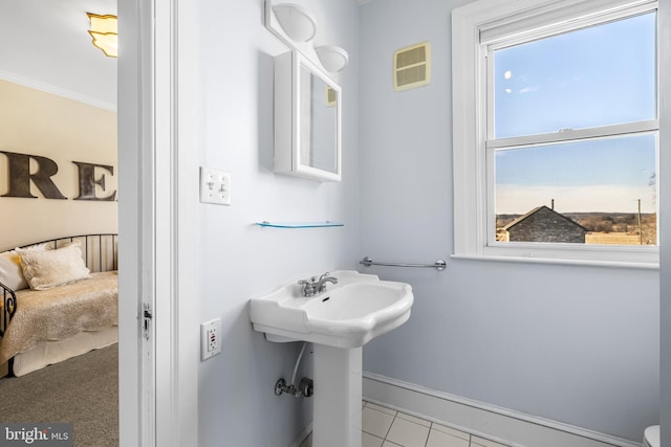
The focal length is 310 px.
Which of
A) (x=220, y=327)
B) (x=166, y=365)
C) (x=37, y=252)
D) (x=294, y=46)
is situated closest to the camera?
(x=166, y=365)

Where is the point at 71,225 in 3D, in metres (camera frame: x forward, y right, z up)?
(3.38, -2.91, -0.02)

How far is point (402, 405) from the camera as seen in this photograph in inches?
70.4

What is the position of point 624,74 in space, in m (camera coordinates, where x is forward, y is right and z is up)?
(1.43, 1.35, 0.69)

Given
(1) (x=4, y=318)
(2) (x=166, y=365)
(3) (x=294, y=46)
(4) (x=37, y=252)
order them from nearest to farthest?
(2) (x=166, y=365)
(3) (x=294, y=46)
(1) (x=4, y=318)
(4) (x=37, y=252)

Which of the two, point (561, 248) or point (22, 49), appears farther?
point (22, 49)

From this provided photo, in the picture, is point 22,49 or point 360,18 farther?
point 22,49

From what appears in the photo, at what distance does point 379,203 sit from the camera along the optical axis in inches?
75.4

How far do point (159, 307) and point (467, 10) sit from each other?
1965 millimetres

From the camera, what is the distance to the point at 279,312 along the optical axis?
1.13 meters

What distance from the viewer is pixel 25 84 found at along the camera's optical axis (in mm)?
2982

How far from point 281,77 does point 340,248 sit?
0.95 meters

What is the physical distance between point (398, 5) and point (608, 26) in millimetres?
1058

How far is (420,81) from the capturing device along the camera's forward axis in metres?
1.76

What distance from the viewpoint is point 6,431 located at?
1580 millimetres

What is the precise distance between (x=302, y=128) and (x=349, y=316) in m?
0.92

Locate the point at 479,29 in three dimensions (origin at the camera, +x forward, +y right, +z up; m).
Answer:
(1.65, 0.78, 1.05)

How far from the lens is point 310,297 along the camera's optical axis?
1.35 metres

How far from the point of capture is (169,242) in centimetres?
88

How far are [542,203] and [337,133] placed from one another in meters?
1.12

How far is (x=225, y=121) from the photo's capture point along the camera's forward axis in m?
1.07

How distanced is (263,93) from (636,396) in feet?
6.71

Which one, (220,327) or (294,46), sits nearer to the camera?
(220,327)
